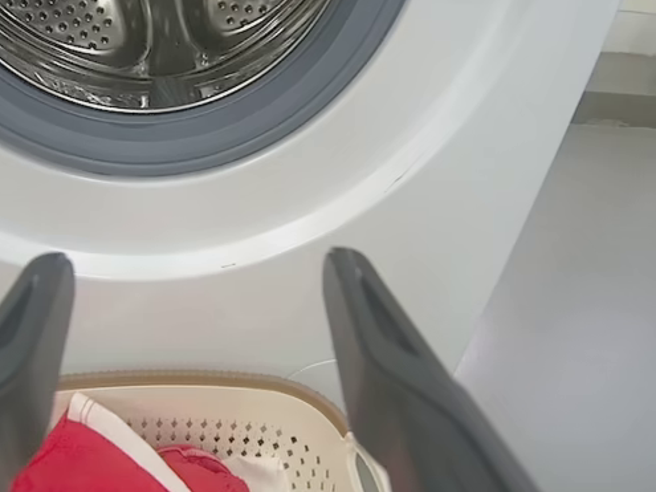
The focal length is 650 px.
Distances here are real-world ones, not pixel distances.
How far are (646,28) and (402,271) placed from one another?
4.641 feet

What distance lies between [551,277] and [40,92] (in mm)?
772

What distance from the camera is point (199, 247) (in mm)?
479

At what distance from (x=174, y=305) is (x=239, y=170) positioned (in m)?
0.119

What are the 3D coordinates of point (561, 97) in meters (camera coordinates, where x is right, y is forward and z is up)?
(0.152, 0.453, 0.099)

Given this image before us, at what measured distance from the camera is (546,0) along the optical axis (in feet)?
1.329

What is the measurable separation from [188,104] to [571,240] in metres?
0.779

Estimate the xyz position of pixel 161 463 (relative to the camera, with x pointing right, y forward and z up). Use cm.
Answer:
(-11.7, 45.8, -15.2)

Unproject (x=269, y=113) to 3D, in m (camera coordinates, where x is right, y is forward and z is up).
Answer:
(-0.038, 0.426, 0.088)

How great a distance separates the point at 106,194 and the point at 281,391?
0.211 metres

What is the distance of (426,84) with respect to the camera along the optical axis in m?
0.438

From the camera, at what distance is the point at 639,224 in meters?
1.137

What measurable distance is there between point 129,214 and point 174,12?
269 millimetres

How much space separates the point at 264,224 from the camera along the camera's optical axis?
481 millimetres

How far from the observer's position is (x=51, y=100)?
404 mm

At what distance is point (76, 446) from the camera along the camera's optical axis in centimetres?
46.4

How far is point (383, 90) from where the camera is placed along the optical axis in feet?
1.432

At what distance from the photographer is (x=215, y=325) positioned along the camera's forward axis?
1.678 feet
